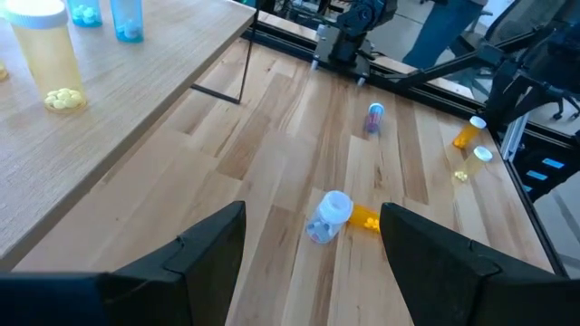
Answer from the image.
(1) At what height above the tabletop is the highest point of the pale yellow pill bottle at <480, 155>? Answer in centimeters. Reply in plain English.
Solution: Measured up from the tabletop, the highest point of the pale yellow pill bottle at <480, 155> is at 6 cm.
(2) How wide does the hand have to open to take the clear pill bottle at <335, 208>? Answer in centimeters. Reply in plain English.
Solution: The real width of the clear pill bottle at <335, 208> is roughly 3 cm.
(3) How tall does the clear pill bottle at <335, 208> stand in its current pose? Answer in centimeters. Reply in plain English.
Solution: The clear pill bottle at <335, 208> stands 6 cm high.
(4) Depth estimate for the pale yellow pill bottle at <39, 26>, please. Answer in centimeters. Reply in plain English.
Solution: The depth of the pale yellow pill bottle at <39, 26> is 15 cm.
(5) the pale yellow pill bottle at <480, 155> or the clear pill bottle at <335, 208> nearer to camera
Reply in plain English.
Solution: Weighing the pale yellow pill bottle at <480, 155> against the clear pill bottle at <335, 208> for camera distance, the nearer is the clear pill bottle.
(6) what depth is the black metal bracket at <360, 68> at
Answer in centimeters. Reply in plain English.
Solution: The black metal bracket at <360, 68> lies at roughly 63 cm from the camera.
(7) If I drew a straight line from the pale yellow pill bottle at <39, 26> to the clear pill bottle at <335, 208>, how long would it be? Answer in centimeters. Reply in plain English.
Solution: The segment joining the pale yellow pill bottle at <39, 26> and the clear pill bottle at <335, 208> has a length of 26 cm.
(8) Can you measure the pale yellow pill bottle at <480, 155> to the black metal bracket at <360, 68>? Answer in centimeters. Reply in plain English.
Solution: A straight line from the pale yellow pill bottle at <480, 155> to the black metal bracket at <360, 68> would be 30 cm long.
